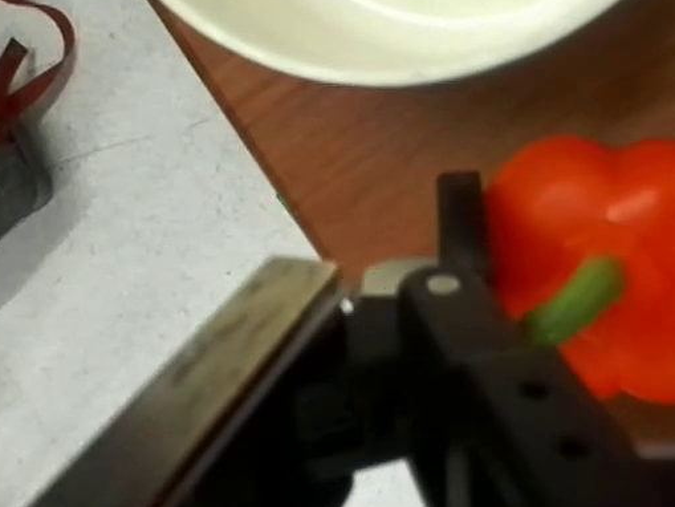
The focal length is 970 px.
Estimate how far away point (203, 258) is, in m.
1.019
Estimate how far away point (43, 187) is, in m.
0.992
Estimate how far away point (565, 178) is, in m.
0.160
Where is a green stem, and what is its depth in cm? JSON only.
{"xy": [593, 287], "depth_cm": 15.0}
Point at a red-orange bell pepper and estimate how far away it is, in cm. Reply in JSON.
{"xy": [617, 220], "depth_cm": 15.6}
